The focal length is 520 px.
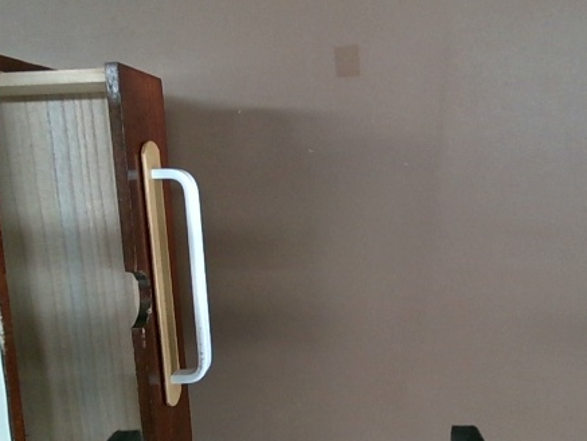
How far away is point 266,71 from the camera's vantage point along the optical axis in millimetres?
529

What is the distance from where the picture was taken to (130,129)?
0.38 metres

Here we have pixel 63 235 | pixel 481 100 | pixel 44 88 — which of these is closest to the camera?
pixel 44 88

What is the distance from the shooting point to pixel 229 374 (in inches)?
22.97

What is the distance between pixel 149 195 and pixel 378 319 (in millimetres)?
282

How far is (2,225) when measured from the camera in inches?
15.43

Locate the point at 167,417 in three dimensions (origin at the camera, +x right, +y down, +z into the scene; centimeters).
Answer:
(-10.0, 15.7, 41.7)

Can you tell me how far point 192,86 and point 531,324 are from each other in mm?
429

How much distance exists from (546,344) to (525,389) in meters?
0.05

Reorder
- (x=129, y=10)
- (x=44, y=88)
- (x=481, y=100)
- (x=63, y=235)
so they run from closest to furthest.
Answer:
1. (x=44, y=88)
2. (x=63, y=235)
3. (x=481, y=100)
4. (x=129, y=10)

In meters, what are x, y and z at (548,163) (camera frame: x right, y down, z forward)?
(0.254, -0.057, 0.503)

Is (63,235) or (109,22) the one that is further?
(109,22)

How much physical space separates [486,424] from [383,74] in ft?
1.28

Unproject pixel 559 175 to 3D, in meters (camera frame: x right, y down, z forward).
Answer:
(0.265, -0.045, 0.502)

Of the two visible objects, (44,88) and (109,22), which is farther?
(109,22)

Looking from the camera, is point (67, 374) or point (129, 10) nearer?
point (67, 374)

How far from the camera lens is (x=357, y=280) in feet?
1.79

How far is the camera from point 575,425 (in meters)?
0.54

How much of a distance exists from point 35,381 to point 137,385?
0.316 ft

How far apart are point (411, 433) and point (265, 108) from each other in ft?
1.27

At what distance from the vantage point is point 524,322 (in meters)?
0.53

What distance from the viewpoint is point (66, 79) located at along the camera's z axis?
15.03 inches

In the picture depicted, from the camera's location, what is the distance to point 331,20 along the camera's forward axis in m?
0.51
